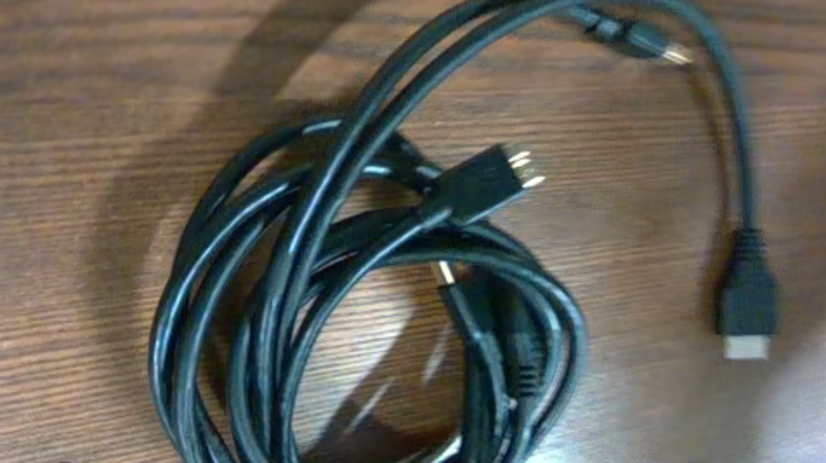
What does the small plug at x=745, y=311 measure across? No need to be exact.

22 mm

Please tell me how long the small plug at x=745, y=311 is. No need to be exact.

53 mm

